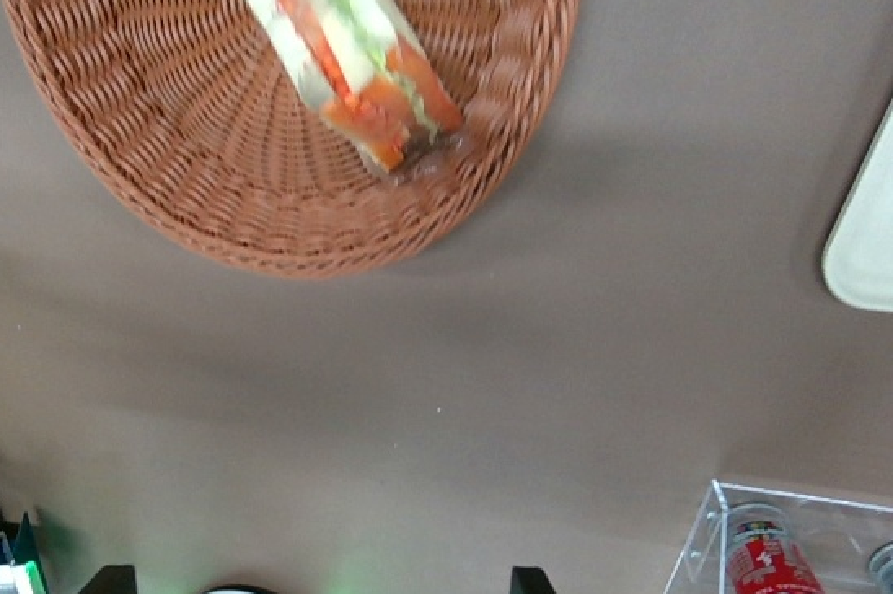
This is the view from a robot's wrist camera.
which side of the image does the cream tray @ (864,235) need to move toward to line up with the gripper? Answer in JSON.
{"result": "left"}
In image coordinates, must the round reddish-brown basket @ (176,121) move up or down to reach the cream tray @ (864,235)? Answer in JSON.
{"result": "down"}
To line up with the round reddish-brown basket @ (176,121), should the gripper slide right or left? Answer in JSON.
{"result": "left"}
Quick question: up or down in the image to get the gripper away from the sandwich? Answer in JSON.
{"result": "down"}
